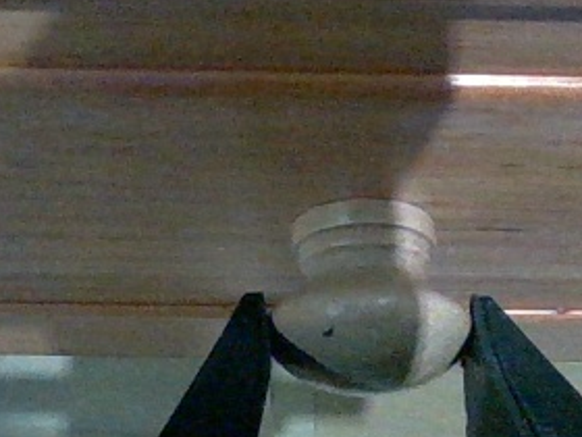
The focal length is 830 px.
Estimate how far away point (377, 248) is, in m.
0.09
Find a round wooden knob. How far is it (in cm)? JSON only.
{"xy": [368, 275], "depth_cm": 9.1}
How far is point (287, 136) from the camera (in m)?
0.08
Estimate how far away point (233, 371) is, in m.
0.08
